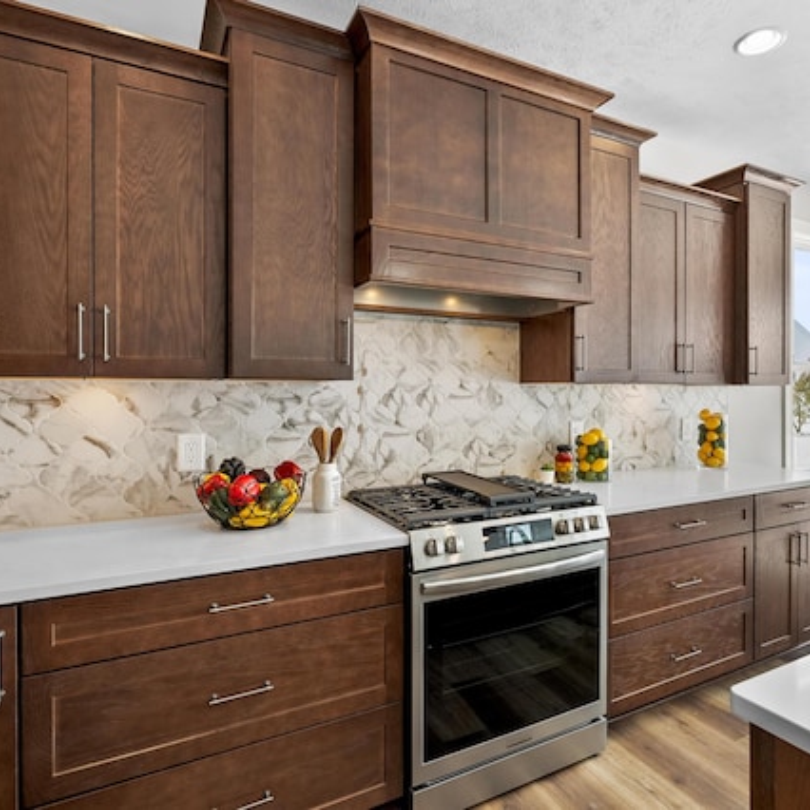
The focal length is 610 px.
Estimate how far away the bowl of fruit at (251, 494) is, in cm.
185.8
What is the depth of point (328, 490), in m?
2.129
